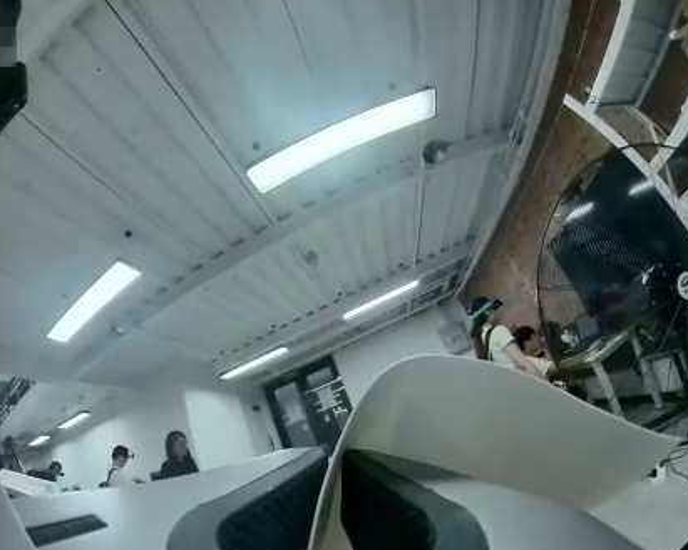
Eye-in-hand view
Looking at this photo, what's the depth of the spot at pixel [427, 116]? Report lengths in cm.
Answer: Depth: 149.6 cm.
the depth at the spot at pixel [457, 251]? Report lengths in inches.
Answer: Estimated at 158.6 in.
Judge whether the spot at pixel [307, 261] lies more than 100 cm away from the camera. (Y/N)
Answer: Y
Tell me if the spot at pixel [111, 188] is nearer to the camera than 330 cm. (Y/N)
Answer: Y
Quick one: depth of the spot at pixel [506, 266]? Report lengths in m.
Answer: Roughly 3.316 m from the viewpoint.
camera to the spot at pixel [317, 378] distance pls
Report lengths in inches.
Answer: About 171.4 in from the camera.
